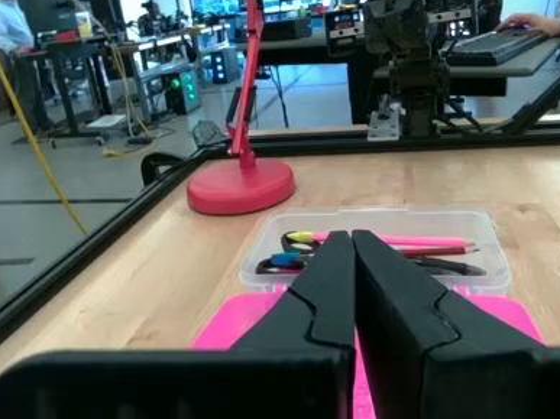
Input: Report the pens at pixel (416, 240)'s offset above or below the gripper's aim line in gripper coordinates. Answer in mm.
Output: down 163
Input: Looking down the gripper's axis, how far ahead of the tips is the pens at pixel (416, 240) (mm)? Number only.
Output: 293
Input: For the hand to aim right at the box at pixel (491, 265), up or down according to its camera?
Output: down
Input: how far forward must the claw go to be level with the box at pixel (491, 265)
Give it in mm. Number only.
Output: 255
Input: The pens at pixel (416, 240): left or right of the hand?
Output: right
